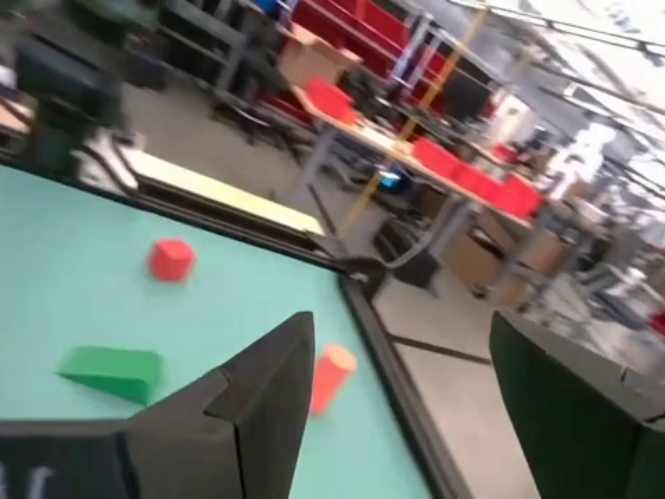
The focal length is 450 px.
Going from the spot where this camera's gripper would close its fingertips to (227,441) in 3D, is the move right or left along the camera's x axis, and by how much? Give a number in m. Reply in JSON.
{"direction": "left", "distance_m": 0.030}

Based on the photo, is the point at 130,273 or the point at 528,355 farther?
the point at 130,273

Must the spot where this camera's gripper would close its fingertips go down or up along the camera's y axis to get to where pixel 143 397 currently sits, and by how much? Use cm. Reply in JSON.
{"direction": "down", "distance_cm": 8.2}

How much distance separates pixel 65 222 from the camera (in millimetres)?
425

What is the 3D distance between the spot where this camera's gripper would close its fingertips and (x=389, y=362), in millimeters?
390

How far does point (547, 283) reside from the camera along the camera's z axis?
3.434m

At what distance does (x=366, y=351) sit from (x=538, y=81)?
4.721 metres

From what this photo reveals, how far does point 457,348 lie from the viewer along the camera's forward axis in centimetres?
257.3

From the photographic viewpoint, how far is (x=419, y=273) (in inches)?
116.64

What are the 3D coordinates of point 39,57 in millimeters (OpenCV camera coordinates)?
(-264, -174, 418)

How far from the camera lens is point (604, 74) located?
13.656ft

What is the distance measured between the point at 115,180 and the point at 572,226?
3.486 meters

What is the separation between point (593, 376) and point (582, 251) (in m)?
3.752

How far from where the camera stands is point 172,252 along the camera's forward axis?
1.396 feet

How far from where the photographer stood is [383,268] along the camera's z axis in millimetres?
648

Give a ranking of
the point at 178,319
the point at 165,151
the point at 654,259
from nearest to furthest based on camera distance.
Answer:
the point at 178,319, the point at 165,151, the point at 654,259

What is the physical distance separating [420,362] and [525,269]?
1573 mm

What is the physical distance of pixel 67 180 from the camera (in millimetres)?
469

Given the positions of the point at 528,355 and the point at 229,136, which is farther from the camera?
the point at 229,136

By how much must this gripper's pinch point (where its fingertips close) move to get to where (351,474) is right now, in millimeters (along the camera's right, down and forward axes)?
(-2, 161, 246)

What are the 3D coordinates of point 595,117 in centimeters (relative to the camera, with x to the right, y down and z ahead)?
(262.4, -132.1, 428.7)

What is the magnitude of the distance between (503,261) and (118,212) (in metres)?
3.245

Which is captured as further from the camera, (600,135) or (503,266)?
(503,266)

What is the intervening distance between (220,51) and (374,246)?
6.608ft

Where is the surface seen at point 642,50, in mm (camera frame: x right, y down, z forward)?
(2695, -1731, 3699)

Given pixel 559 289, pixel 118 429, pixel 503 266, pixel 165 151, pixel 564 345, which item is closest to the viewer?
pixel 118 429

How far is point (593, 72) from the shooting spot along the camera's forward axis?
4187 millimetres
